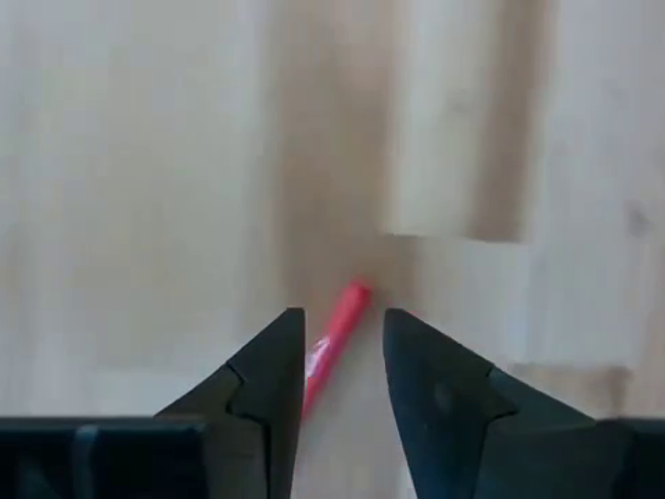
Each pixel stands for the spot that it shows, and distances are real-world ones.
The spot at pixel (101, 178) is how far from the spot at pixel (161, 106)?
Around 2.8 cm

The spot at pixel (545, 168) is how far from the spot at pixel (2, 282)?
Around 17.3 cm

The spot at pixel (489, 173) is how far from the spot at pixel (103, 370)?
Around 13.7 cm

